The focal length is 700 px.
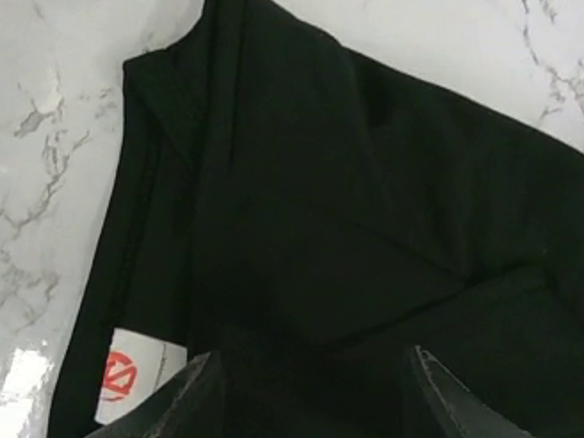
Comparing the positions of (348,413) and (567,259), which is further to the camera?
(567,259)

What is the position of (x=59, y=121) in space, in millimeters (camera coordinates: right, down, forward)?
(-76, -31, 235)

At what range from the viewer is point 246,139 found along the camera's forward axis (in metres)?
0.232

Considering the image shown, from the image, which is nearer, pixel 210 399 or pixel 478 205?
pixel 210 399

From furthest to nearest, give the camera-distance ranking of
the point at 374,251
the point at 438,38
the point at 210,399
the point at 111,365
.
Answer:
the point at 438,38
the point at 374,251
the point at 111,365
the point at 210,399

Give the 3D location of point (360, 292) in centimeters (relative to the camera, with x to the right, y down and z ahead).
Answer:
(2.4, 2.5, 23.7)

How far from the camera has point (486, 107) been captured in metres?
0.256

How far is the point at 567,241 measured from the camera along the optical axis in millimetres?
258

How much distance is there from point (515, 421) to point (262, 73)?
0.148 metres

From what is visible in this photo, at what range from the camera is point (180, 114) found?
23.2 centimetres

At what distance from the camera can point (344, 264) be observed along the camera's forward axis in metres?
0.239

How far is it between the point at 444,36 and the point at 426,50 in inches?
0.41

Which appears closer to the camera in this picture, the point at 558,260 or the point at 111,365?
the point at 111,365

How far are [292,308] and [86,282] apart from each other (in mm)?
67

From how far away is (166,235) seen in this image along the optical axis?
230 millimetres

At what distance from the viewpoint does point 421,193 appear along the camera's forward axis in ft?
0.822

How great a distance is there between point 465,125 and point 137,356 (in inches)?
5.48

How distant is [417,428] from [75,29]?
185mm

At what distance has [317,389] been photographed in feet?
0.742

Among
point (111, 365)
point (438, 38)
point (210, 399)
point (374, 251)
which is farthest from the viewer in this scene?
point (438, 38)

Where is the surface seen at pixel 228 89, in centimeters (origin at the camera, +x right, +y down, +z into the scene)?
(-2.0, -4.1, 23.1)

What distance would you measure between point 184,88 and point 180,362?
0.291 feet

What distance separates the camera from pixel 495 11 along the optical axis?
28.3 cm
